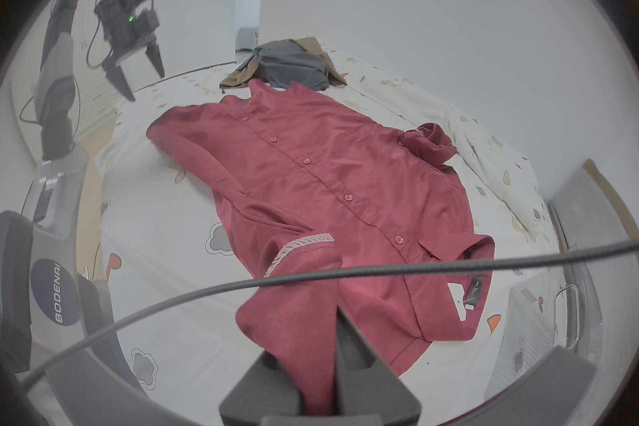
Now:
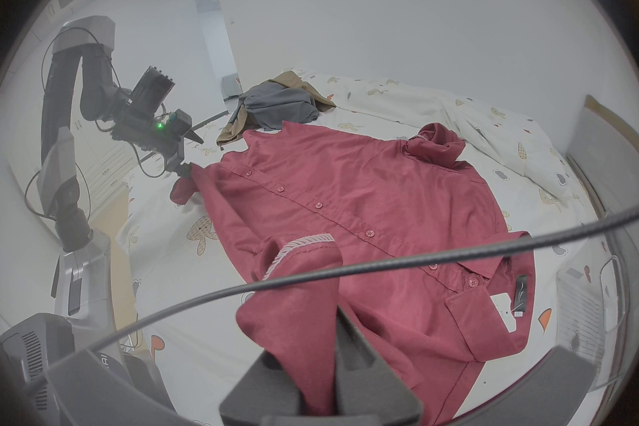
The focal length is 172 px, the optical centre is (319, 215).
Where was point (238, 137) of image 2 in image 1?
[243, 85]
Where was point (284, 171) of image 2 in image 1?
[280, 125]
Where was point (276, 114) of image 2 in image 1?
[287, 73]
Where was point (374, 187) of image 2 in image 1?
[362, 161]
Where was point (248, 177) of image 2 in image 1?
[243, 122]
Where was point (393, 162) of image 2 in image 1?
[386, 146]
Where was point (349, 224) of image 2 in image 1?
[331, 183]
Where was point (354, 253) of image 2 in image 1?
[330, 209]
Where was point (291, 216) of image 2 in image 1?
[278, 165]
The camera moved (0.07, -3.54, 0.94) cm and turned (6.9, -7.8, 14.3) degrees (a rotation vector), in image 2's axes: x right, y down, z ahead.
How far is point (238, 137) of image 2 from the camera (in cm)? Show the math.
In image 1: (243, 85)
Lens distortion: too large to triangulate
Estimated depth ≈ 56.9 cm
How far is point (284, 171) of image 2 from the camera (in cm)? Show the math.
In image 1: (280, 125)
Lens distortion: too large to triangulate
Estimated depth ≈ 36.1 cm
